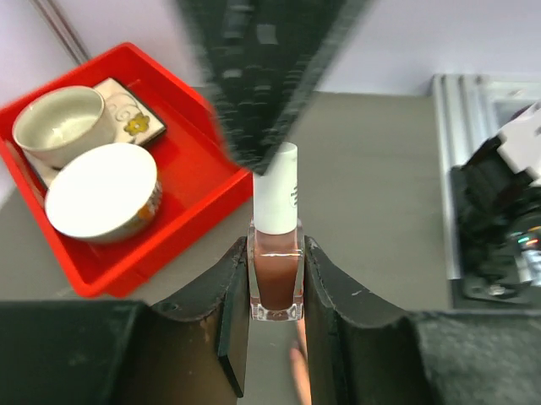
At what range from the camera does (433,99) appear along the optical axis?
22.72 inches

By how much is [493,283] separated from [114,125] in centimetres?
62.9

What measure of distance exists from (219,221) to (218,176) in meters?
0.085

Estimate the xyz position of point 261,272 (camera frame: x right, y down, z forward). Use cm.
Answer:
(-0.5, 2.5, 11.7)

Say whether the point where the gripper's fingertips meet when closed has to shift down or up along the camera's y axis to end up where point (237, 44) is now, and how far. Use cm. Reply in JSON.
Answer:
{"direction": "up", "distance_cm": 5.6}

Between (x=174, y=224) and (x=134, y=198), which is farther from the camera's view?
(x=134, y=198)

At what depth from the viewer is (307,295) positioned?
11.4 cm

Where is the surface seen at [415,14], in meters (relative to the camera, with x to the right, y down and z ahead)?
(0.223, -0.299, 0.519)

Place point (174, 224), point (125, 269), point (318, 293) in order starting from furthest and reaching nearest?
point (174, 224) > point (125, 269) > point (318, 293)

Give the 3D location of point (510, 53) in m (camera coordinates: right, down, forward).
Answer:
(0.395, -0.250, 0.546)

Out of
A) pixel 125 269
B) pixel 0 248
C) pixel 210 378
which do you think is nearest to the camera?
pixel 210 378

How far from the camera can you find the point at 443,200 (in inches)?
18.43

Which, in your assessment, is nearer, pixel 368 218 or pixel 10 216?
pixel 368 218

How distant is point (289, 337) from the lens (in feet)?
1.290

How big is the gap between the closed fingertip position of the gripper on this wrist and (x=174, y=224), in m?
0.284

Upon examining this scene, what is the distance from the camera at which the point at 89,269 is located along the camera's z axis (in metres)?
0.423

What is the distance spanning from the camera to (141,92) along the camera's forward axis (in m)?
0.669

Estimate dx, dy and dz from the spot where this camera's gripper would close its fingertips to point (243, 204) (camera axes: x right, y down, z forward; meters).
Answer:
(-0.049, -0.017, 0.351)

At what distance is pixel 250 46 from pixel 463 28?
23.54 inches

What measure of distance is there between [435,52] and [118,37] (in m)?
0.610

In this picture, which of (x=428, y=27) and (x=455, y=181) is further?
(x=428, y=27)

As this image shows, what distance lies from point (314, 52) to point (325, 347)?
65 mm

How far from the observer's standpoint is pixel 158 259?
0.429 meters

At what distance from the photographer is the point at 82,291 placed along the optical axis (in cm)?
36.9

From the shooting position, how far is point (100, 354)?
32 mm

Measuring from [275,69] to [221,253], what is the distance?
40.5cm

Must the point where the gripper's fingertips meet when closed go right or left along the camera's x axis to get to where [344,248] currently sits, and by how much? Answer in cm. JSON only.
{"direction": "right", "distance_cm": 9.3}
